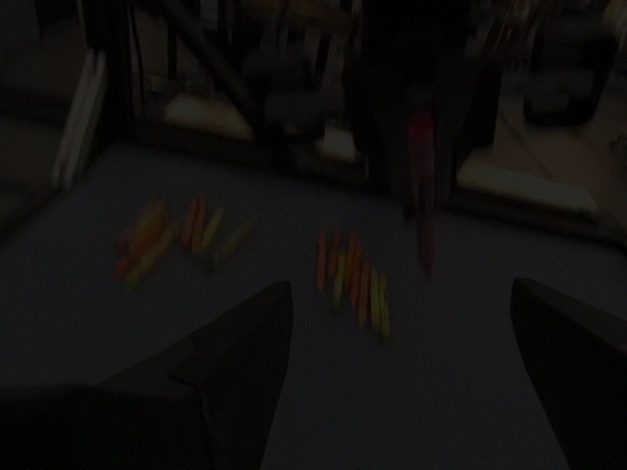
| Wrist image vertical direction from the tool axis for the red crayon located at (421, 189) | Up |
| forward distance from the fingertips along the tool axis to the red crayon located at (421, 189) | 0.07 m |
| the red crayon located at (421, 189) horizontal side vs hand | Right |
